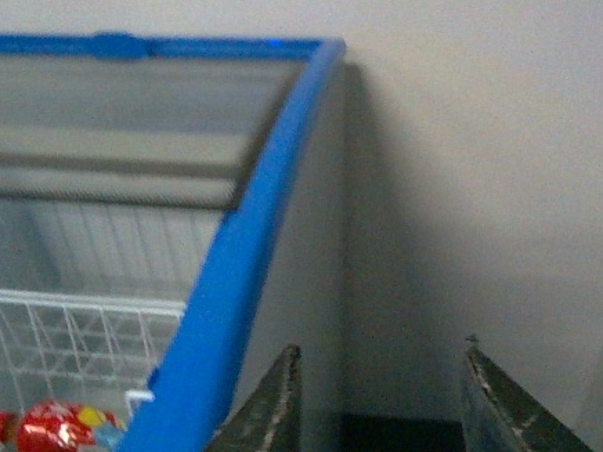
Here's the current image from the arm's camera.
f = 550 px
[INFO] the point at (x=33, y=430) depth estimate: 553 mm
[INFO] point-to-point distance the point at (x=223, y=76)–the point at (x=306, y=100): 147 mm
[INFO] depth reading for the fridge seen at (x=224, y=306): 295 mm
